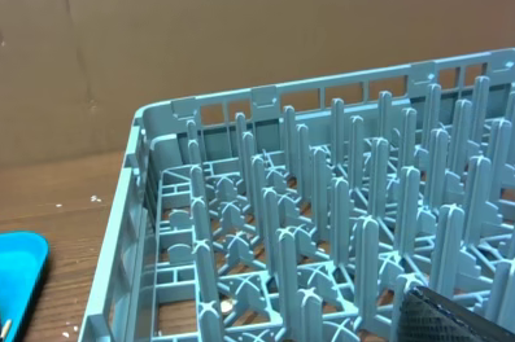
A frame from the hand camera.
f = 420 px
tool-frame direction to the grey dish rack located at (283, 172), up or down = Down
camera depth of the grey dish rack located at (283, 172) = 50.0 cm
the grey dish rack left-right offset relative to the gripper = Right by 9.9 cm
